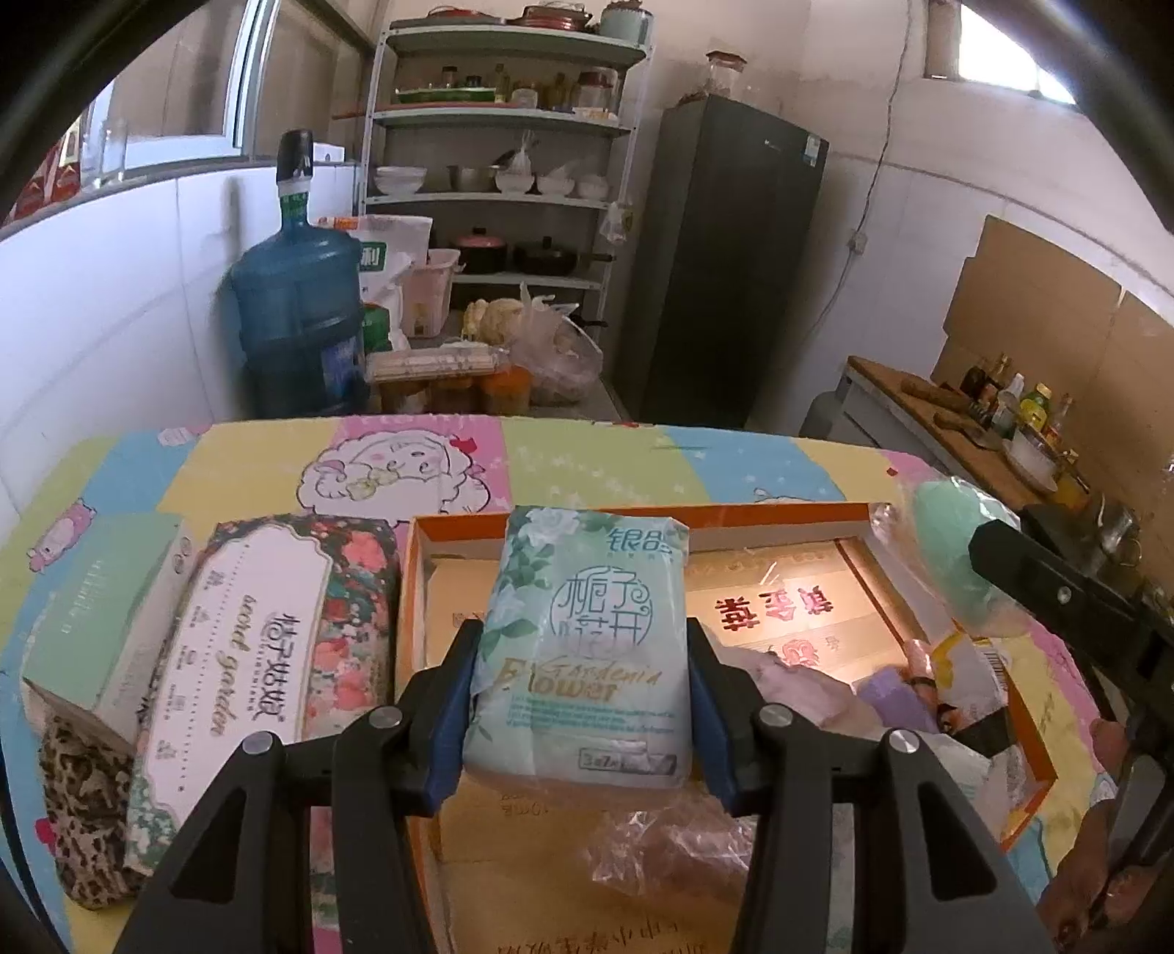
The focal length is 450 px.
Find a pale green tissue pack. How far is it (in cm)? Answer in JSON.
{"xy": [580, 671], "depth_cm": 9.6}
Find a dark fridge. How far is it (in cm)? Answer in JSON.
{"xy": [735, 173], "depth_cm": 122.6}
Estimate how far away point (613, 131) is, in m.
1.310
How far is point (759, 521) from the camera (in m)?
0.239
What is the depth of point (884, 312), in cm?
130.7
